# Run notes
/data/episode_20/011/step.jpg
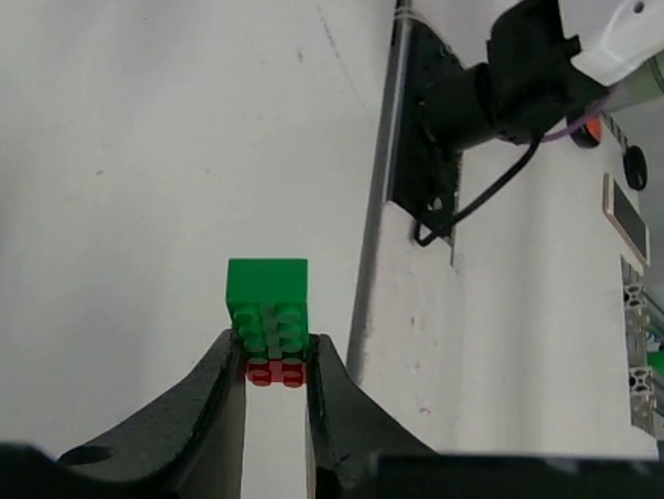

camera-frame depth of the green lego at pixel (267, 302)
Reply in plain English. Around 11.0cm.
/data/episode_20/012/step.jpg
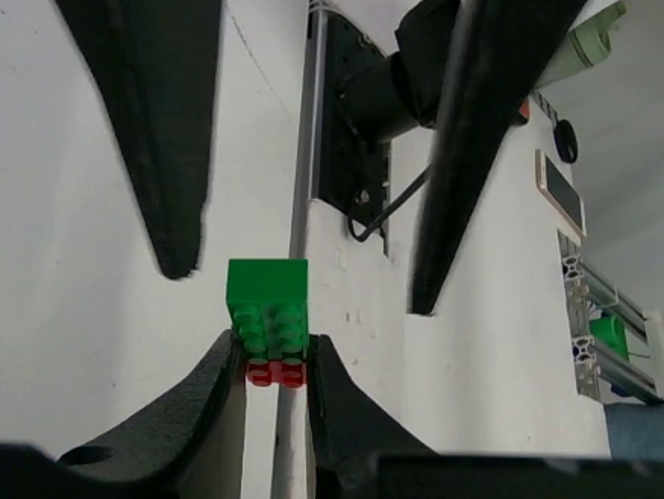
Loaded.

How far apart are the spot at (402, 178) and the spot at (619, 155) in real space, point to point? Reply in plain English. Roughly 78.8cm in a straight line.
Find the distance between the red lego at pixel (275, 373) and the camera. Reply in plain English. Estimated at 11.1cm.
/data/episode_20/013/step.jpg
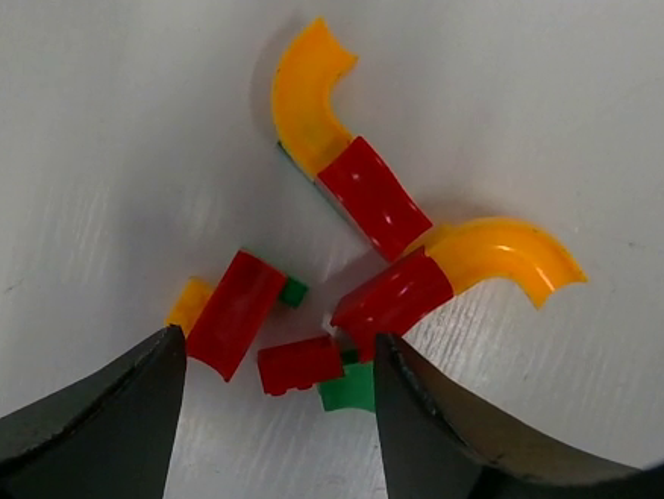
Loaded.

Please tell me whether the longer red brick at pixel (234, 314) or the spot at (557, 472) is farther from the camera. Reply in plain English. The longer red brick at pixel (234, 314).
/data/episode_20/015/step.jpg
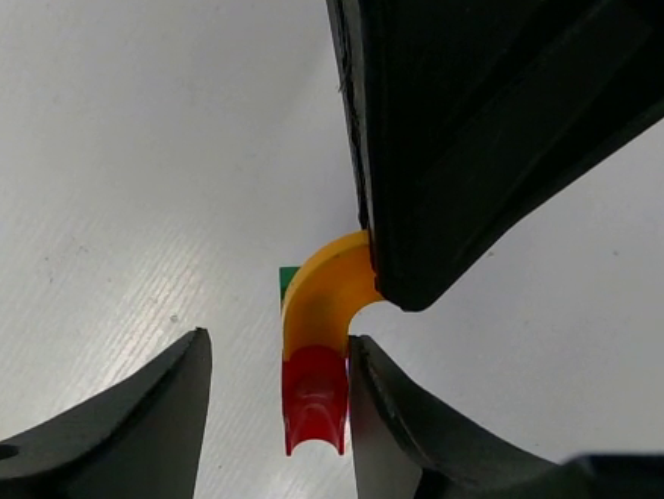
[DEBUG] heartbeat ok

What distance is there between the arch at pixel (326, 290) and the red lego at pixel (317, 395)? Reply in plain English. Estimated: 2.7cm.
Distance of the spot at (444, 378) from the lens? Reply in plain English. Maybe 31.7cm.
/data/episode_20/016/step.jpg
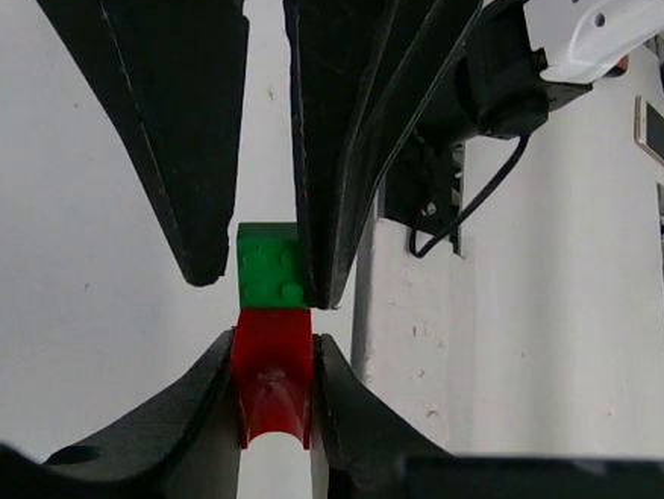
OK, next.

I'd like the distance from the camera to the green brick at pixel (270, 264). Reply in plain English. It's about 12.3cm away.
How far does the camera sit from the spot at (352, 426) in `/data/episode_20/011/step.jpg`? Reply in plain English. I'd say 8.6cm.
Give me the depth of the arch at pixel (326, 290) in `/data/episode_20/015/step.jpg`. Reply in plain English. It's about 13.9cm away.
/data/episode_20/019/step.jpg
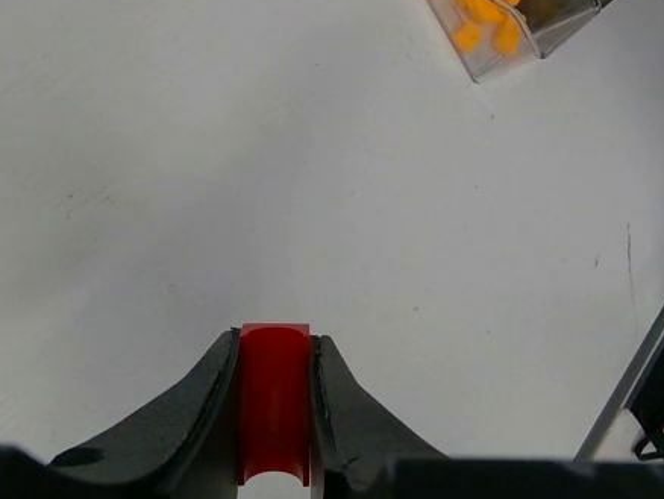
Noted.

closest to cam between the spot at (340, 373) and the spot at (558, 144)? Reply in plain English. The spot at (340, 373) sits closer.
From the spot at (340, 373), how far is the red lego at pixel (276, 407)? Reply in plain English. ~2.1cm
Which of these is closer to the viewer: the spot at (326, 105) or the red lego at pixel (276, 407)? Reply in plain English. That would be the red lego at pixel (276, 407).
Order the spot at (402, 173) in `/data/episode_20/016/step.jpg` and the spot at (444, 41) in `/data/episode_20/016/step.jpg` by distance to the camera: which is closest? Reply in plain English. That would be the spot at (444, 41) in `/data/episode_20/016/step.jpg`.
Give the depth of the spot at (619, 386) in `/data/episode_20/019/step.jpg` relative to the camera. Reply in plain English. 50.8cm from the camera.
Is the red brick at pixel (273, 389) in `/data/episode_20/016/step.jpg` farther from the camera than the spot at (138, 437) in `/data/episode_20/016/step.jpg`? yes
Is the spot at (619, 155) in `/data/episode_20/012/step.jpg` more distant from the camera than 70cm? yes
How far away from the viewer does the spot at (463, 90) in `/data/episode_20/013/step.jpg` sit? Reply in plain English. That's 18.6cm.
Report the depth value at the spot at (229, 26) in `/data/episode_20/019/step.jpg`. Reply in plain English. About 35.6cm.
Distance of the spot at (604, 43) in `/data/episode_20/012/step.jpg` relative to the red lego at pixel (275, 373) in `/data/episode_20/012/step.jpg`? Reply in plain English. About 92.0cm, straight-line.
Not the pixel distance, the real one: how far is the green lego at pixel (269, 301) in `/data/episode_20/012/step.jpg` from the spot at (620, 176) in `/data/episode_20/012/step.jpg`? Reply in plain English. Approximately 128.7cm.
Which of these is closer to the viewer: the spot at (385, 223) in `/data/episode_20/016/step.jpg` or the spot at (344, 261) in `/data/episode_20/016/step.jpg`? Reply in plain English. The nearer one is the spot at (344, 261) in `/data/episode_20/016/step.jpg`.
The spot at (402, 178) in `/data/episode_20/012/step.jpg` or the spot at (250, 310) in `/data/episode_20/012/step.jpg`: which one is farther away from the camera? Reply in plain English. The farther one is the spot at (402, 178) in `/data/episode_20/012/step.jpg`.
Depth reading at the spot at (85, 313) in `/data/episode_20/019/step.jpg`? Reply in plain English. Estimated at 29.9cm.
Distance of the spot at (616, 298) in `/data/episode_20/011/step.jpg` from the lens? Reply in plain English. I'd say 81.1cm.
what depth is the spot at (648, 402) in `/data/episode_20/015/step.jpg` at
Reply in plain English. Maybe 32.8cm.
